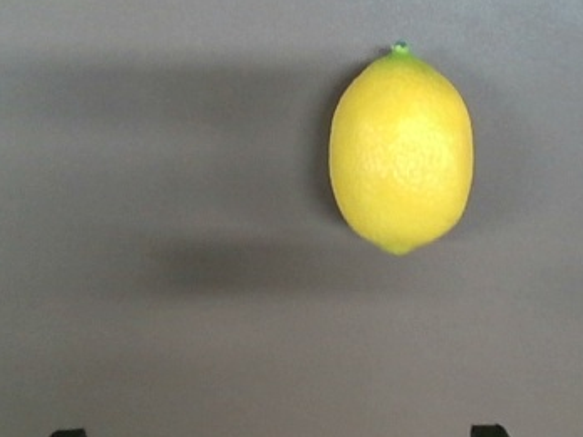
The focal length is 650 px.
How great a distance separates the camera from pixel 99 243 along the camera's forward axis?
349mm

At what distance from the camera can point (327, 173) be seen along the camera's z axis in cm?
32.5

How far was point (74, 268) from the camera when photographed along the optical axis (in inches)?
13.97

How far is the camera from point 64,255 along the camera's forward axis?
0.353m

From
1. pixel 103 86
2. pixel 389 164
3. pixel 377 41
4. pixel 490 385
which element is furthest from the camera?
pixel 490 385

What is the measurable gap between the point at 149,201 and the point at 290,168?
0.248ft

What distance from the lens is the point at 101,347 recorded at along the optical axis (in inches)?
14.44

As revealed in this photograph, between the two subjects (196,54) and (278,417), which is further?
(278,417)

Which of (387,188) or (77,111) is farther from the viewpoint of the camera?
(77,111)

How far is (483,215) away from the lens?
1.057ft

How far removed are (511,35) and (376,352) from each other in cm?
17.6

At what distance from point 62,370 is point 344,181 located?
208 millimetres

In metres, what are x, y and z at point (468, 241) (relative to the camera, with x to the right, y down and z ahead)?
(0.090, 0.012, 0.327)

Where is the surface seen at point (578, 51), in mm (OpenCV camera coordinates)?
(135, -79, 294)

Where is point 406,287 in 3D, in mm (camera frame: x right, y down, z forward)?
(60, 36, 338)

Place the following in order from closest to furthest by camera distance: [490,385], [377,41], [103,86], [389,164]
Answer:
[389,164]
[377,41]
[103,86]
[490,385]

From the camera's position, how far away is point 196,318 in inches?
14.01

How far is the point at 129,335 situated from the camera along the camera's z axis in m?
0.363

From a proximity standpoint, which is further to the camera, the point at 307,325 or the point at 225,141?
the point at 307,325

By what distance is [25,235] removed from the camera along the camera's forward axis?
0.352 metres

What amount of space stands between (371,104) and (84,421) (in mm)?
252

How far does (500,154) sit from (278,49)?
0.119 m

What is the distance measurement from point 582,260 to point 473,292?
5.7 centimetres
